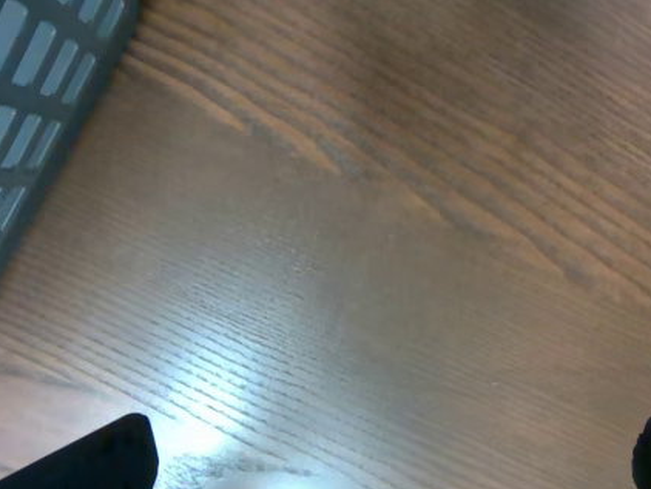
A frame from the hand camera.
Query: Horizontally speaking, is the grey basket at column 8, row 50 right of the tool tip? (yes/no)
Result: No.
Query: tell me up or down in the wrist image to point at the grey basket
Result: Looks like up.
